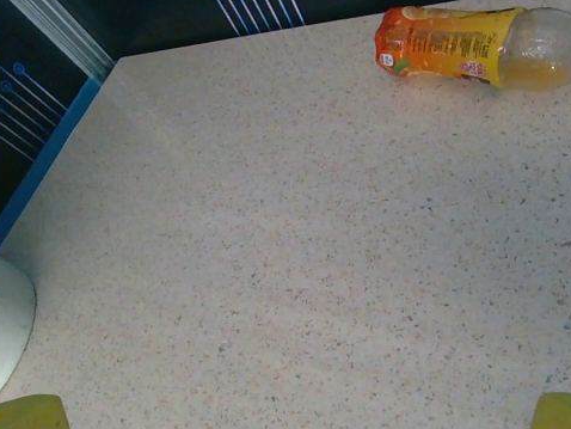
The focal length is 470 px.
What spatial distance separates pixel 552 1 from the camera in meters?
0.45

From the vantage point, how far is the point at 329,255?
40.9 centimetres

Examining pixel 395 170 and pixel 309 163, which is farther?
pixel 309 163

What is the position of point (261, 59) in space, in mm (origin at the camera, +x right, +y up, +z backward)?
(-32, 202, -623)

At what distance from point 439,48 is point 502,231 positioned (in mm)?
171

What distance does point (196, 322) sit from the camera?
1.432ft

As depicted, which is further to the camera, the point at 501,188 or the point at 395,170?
the point at 395,170

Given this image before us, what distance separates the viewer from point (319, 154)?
0.48 metres

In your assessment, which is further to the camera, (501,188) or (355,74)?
(355,74)

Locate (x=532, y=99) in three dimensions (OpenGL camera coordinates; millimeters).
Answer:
(211, 98, -401)

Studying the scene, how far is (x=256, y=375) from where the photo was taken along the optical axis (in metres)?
0.38

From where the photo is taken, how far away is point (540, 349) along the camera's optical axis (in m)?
0.29

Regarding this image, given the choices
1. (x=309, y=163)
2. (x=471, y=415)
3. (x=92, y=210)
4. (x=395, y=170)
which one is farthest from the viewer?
(x=92, y=210)

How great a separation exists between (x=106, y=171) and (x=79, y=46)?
0.31m

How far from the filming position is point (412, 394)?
0.31 m

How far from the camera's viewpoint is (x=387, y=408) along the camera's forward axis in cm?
31.7

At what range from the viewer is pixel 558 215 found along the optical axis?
33.7cm

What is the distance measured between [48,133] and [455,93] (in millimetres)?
677

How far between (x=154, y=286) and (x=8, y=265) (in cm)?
21.8

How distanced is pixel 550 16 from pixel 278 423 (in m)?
0.38

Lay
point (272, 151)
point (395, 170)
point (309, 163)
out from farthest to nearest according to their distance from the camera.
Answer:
1. point (272, 151)
2. point (309, 163)
3. point (395, 170)

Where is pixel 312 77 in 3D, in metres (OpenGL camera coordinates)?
(0.031, 0.159, -0.554)

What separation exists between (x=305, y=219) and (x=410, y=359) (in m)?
0.17
